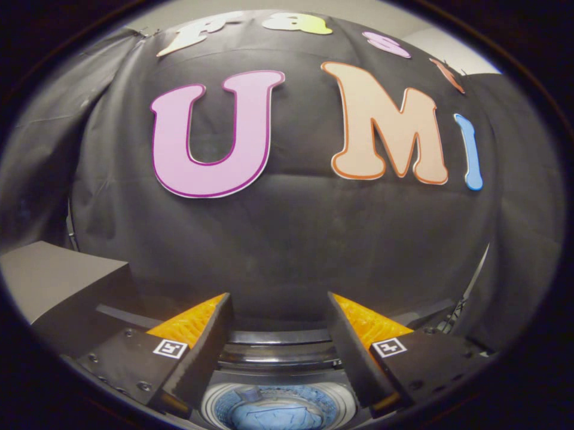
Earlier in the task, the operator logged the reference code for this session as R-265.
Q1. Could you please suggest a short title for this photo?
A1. Colorful letters on black fabric

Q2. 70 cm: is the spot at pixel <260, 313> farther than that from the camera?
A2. No.

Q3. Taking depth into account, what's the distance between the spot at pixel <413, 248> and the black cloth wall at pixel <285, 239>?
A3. ~29.9 cm.

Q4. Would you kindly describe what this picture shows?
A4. A wide fisheye view shows colorful cut-out letters on a black fabric backdrop, with two gripper fingers with orange-yellow surfaces and a round object with a blue interior at the bottom.

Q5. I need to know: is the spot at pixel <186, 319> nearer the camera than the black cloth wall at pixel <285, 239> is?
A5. Yes.

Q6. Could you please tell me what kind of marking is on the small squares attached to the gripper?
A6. Black-and-white fiducial-style markers

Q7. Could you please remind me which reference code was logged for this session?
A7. The reference code logged for this session was R-265.

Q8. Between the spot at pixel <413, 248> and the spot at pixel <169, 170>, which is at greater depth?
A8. The spot at pixel <413, 248>.

